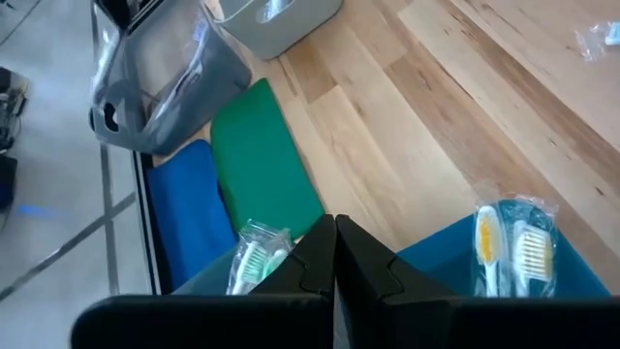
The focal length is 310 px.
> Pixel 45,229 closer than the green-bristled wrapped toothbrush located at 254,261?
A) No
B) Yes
A
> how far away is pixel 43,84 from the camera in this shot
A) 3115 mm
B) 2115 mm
A
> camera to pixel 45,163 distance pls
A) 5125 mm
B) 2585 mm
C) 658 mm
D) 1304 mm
B
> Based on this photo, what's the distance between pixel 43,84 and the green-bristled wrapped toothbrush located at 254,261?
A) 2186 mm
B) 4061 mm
B
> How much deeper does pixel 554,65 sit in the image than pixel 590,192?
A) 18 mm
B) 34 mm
B
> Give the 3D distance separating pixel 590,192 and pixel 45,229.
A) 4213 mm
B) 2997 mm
B
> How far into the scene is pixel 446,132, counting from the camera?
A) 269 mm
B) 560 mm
A
